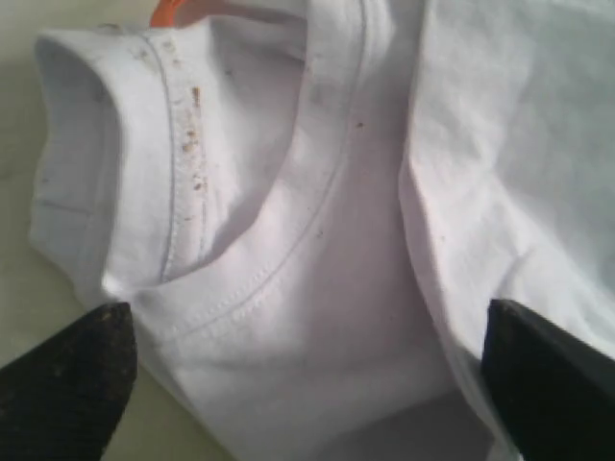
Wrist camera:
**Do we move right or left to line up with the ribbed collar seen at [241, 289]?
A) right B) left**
B

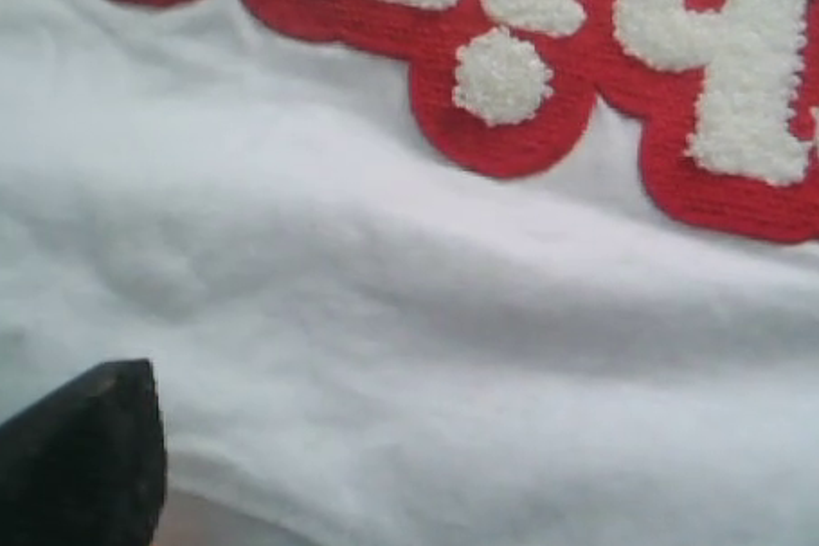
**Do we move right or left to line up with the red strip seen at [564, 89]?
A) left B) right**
B

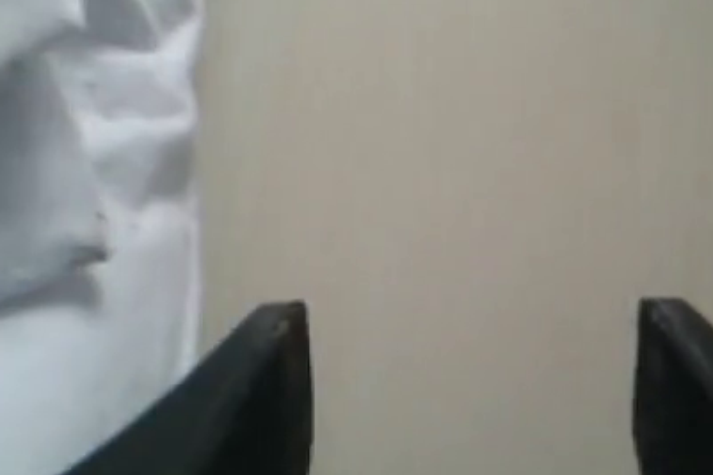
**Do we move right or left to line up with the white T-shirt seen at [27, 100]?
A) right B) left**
B

